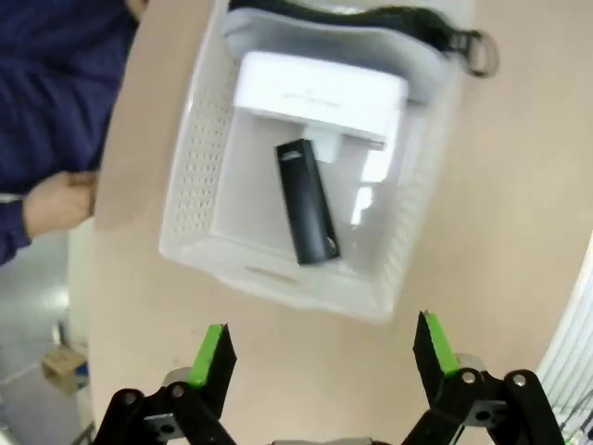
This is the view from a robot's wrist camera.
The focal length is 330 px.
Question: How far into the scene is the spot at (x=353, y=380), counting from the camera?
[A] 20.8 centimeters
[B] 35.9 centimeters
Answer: B

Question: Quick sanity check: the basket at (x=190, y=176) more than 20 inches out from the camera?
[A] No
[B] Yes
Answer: A

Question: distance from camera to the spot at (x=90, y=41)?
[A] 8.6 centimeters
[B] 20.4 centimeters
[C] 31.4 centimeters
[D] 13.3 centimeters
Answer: C

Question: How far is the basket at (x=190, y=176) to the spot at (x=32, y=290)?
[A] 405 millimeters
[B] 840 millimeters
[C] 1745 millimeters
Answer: C

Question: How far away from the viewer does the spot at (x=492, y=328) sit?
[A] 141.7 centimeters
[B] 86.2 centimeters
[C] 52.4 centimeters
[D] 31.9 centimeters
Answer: D

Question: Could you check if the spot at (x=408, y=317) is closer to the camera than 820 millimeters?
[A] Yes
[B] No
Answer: A

